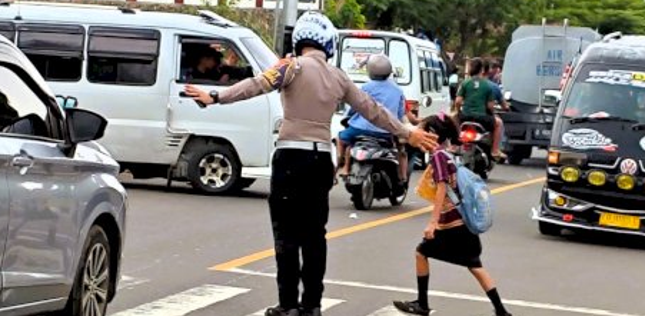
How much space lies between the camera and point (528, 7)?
70256mm

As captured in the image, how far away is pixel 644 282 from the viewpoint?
1662cm

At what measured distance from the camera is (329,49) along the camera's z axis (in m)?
12.5

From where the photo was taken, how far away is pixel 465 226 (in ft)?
41.7

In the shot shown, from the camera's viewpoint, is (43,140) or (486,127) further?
(486,127)

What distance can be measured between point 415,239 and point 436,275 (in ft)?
9.91

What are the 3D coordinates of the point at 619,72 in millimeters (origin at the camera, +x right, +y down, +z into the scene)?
(3302, -953, 20553)

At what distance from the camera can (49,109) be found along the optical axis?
10042 mm

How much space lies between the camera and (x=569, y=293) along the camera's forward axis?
15.2 m

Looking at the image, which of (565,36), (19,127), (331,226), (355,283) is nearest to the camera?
(19,127)

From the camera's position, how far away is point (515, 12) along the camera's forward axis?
69.8 meters

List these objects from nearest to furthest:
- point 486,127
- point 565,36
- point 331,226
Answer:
point 331,226, point 486,127, point 565,36

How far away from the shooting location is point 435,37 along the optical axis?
67.0 m

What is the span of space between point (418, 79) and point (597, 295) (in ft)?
49.8

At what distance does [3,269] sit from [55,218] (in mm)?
643

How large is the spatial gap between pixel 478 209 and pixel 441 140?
1.79 feet

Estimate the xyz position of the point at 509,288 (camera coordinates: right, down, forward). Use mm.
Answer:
(1555, 1081, 15374)

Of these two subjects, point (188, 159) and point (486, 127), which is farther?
point (486, 127)

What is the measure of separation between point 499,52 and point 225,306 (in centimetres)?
6031

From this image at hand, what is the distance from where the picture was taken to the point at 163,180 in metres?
24.6

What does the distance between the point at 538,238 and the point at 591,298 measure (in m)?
5.32

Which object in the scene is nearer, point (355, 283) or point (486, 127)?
point (355, 283)

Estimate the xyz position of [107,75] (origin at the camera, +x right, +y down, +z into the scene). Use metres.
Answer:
(-2.52, -0.98, 21.77)
